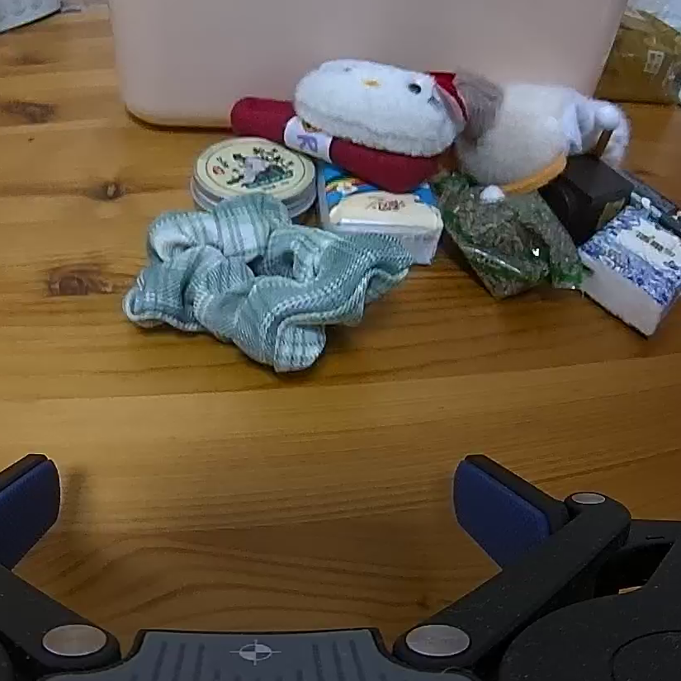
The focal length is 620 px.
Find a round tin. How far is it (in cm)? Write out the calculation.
Location: (254, 172)
Endpoints: (193, 169), (314, 181)
Span in pixels = √((314 − 193)² + (181 − 169)²) = 122 px
Actual span ≈ 5.1 cm
Distance = focal length × actual span ÷ span in pixels = 620 × 5.1 ÷ 122 = 25.9 cm
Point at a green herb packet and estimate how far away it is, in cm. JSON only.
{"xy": [507, 238], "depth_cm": 22.5}
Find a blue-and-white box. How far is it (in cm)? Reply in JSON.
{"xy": [640, 267], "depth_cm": 22.5}
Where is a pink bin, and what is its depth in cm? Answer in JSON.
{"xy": [342, 4], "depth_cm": 25.6}
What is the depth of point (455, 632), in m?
0.062
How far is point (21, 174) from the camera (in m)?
0.287
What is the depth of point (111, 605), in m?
0.146
